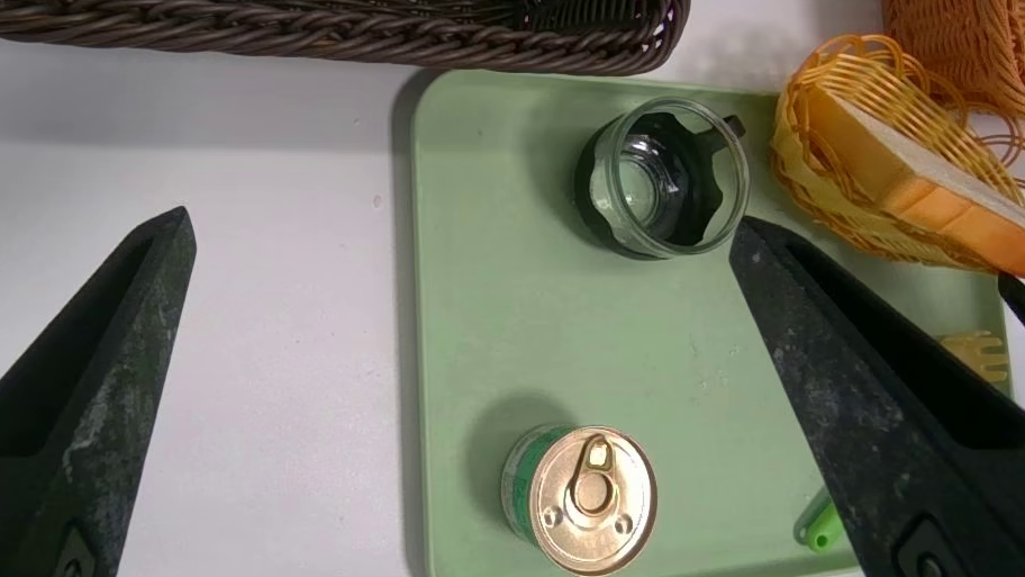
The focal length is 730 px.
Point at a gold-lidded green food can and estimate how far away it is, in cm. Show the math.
Position in the image: (578, 479)
Edge pixels: (502, 501), (655, 501)
Size in the image = 655 - 502 = 153 px
True size ≈ 7.0 cm
Distance from the camera = focal length × true size / size in the image = 730 × 7.0 / 153 = 33.4 cm
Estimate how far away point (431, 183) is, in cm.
35.6
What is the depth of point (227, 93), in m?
0.335
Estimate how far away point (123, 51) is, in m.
0.324
